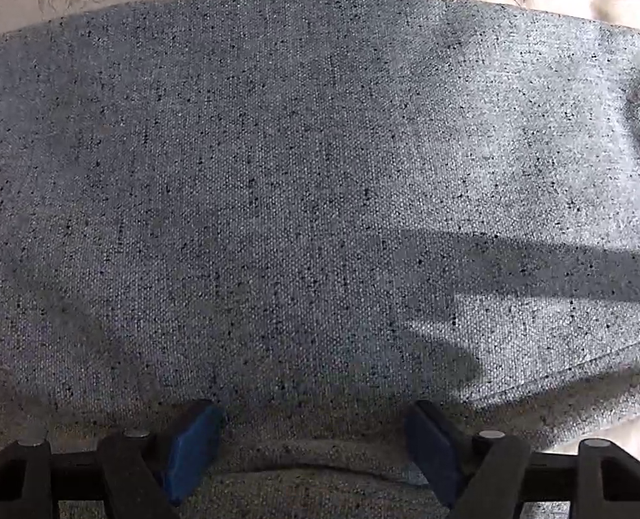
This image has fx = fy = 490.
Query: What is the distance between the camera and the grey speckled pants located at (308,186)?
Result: 0.154 m.
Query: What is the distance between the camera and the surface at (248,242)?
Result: 0.148 m.
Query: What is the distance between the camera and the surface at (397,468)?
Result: 0.129 m.
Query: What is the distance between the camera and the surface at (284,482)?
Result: 0.127 m.
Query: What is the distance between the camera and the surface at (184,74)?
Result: 0.168 m.
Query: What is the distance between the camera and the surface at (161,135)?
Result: 0.159 m.
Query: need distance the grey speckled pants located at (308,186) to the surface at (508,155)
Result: 0.073 m.
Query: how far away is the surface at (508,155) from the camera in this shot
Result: 0.162 m.
